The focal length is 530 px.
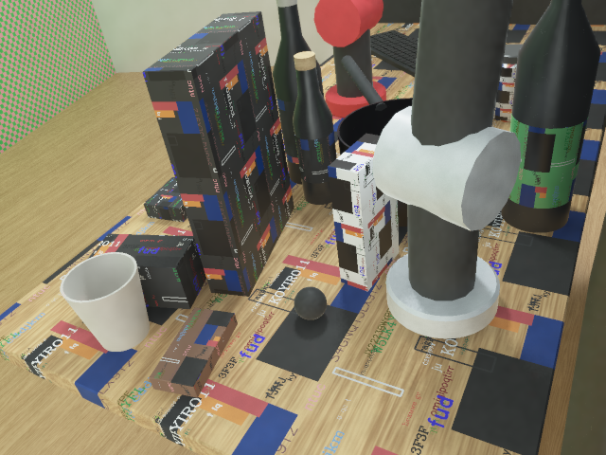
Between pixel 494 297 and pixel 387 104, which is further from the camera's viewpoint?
pixel 387 104

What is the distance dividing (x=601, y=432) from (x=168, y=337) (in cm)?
51.5

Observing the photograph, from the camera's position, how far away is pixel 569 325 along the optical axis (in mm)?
1638

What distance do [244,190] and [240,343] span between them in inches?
7.33

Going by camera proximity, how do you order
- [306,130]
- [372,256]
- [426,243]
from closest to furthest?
[426,243]
[372,256]
[306,130]

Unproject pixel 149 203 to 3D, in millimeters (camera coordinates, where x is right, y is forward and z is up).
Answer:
(-252, 864, 40)

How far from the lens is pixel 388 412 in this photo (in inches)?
20.66

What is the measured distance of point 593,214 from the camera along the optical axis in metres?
2.064

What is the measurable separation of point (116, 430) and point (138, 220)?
93.6 centimetres

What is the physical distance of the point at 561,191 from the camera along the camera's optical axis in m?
0.681

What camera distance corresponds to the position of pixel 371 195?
60.8cm

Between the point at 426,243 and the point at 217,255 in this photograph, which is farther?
the point at 217,255

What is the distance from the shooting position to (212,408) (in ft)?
1.826

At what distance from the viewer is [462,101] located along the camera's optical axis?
46.2 centimetres

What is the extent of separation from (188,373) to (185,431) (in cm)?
6.0

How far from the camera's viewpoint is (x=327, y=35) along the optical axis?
1.022 m

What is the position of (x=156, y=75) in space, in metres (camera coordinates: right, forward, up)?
(-0.147, 0.529, 0.152)

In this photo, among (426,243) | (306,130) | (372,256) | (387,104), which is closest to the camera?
(426,243)

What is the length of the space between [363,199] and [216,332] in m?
0.230

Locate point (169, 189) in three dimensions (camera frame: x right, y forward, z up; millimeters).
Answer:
(-227, 894, 65)

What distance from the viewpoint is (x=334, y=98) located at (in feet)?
3.619

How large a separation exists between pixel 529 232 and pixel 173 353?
49.2 centimetres

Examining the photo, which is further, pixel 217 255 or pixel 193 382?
pixel 217 255
